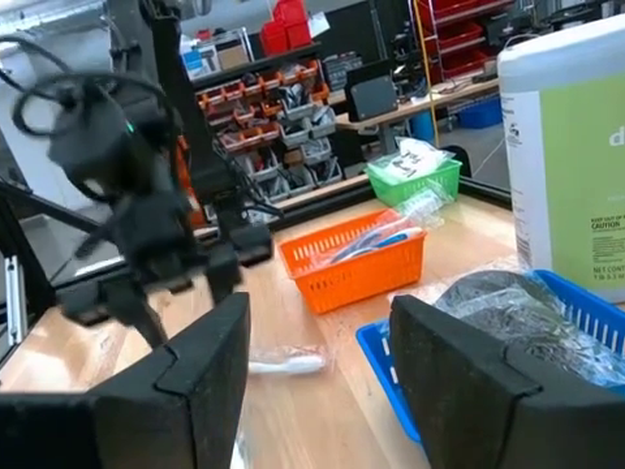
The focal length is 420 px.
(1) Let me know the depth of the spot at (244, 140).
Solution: 2323 millimeters
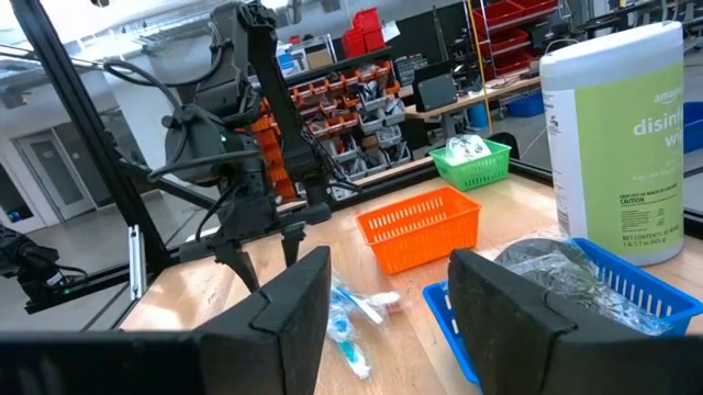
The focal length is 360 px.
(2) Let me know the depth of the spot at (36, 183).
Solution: 4186 millimeters
